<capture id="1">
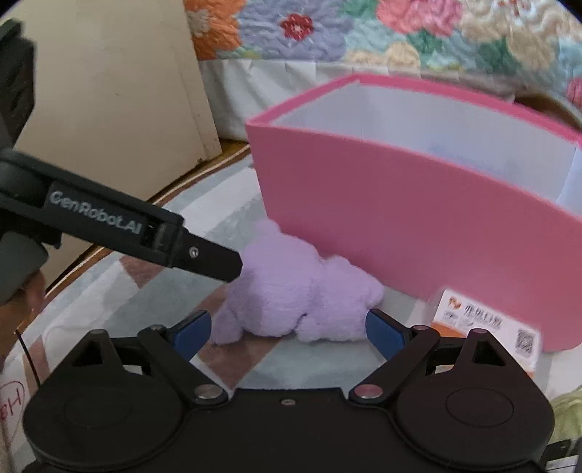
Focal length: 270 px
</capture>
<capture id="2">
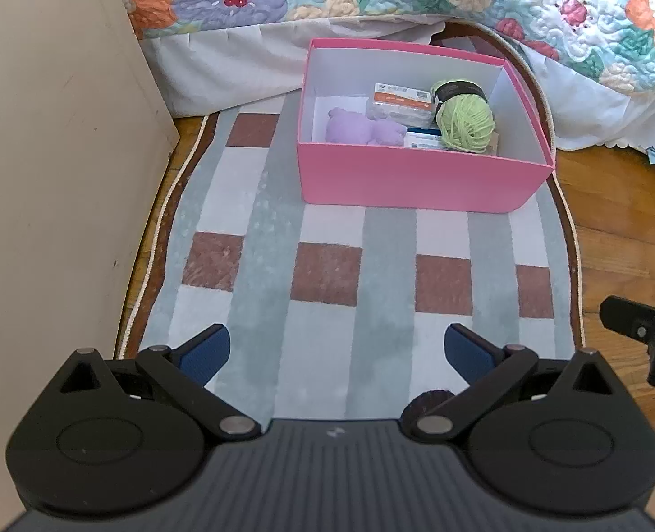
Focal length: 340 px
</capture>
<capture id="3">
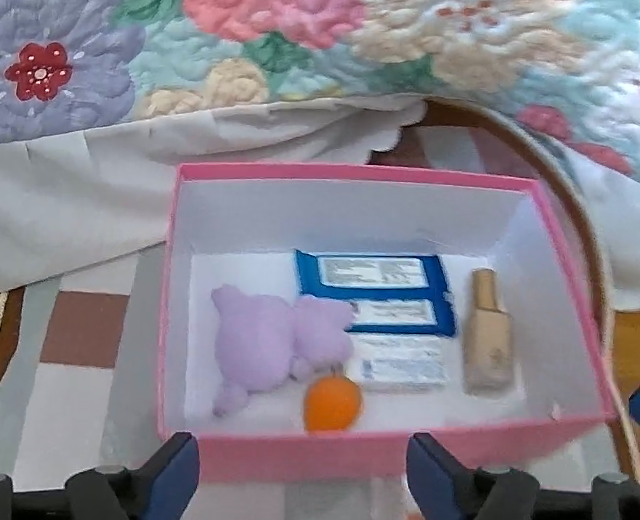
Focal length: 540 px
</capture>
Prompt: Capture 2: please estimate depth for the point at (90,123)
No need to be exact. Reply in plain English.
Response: Along the camera's viewing axis, the point at (90,123) is 0.24 meters out.

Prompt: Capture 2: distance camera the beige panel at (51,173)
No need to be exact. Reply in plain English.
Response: The depth of the beige panel at (51,173) is 0.21 meters.

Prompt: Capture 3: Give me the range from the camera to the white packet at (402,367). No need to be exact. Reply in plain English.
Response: Along the camera's viewing axis, the white packet at (402,367) is 0.39 meters out.

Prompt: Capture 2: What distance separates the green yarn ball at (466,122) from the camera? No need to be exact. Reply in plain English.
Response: Measured from the camera, the green yarn ball at (466,122) is 0.35 meters away.

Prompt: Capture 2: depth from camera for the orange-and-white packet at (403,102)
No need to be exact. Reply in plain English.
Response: The camera sees the orange-and-white packet at (403,102) at a depth of 0.39 meters.

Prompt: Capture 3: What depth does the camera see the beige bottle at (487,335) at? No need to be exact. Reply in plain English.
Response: Relative to the camera, the beige bottle at (487,335) sits at a depth of 0.41 meters.

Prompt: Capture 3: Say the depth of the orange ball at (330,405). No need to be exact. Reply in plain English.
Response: The camera sees the orange ball at (330,405) at a depth of 0.36 meters.

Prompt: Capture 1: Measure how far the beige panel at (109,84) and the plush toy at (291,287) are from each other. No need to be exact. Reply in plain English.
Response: The vector from the beige panel at (109,84) to the plush toy at (291,287) has a length of 0.30 meters.

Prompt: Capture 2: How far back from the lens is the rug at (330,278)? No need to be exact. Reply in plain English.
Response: Relative to the camera, the rug at (330,278) sits at a depth of 0.36 meters.

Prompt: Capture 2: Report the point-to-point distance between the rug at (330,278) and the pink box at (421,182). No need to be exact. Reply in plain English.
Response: The estimated distance from the pink box at (421,182) to the rug at (330,278) is 0.14 meters.

